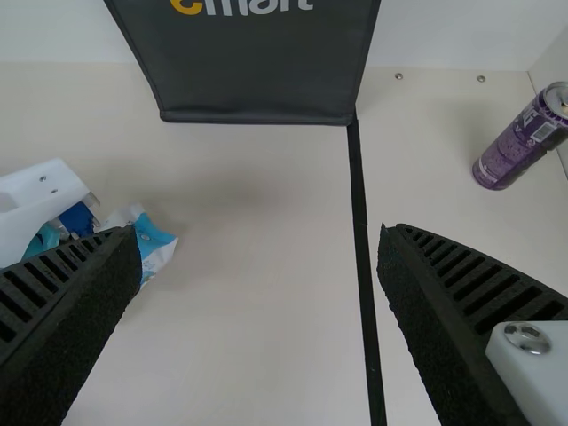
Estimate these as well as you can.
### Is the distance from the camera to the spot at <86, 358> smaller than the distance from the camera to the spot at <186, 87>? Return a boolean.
true

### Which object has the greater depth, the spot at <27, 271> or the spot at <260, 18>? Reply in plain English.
Of the spot at <27, 271> and the spot at <260, 18>, the more remote from the camera is the spot at <260, 18>.

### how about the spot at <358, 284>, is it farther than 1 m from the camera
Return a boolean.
false

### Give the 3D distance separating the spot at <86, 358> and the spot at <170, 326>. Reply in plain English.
The vector from the spot at <86, 358> to the spot at <170, 326> has a length of 0.356 m.

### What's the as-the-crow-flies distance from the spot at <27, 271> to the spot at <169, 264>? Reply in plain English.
The Euclidean distance from the spot at <27, 271> to the spot at <169, 264> measures 0.372 m.

